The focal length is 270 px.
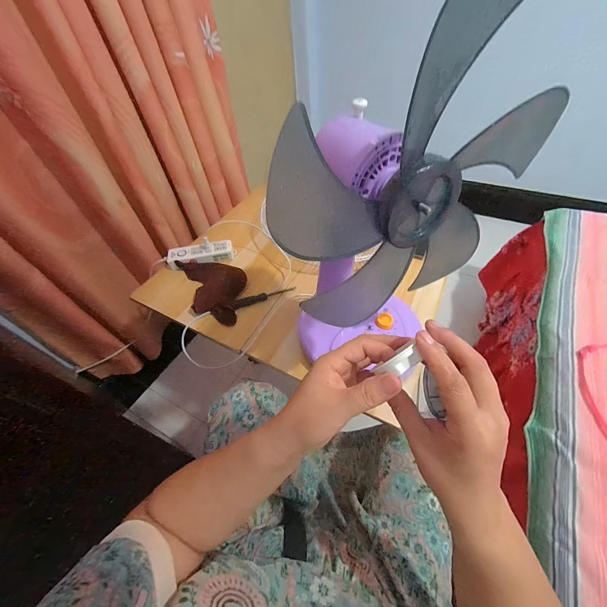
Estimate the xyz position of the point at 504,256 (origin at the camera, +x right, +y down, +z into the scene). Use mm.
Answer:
(824, -193, 1118)

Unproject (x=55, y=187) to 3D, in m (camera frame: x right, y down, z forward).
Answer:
(-0.665, -0.310, 0.735)

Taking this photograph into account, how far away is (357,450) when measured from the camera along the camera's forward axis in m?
0.67

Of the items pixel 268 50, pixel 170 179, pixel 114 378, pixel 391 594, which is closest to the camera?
pixel 391 594

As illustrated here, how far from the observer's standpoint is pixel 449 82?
0.693 feet

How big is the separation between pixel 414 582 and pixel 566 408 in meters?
0.42

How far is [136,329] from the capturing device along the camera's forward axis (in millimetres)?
1020

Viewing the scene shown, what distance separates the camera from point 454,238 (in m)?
0.35

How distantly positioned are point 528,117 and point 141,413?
8.490ft

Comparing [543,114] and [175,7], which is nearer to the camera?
[175,7]

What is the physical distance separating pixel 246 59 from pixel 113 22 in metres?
0.90

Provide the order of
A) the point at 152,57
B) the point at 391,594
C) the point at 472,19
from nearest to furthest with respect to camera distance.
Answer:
1. the point at 472,19
2. the point at 391,594
3. the point at 152,57

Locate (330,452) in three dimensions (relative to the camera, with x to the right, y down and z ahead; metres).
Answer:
(0.069, 0.386, 0.709)

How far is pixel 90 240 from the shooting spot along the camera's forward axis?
0.80 m

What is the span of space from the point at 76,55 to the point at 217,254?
0.51 meters

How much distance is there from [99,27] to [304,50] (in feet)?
4.48

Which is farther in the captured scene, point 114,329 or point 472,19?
point 114,329

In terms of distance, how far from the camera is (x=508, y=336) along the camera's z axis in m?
0.84

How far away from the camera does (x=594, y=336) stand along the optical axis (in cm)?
60.1

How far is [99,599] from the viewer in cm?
20.8

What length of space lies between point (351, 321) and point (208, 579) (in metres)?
0.30

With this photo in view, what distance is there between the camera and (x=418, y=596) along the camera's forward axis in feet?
1.21

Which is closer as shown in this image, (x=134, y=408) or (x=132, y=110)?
(x=132, y=110)
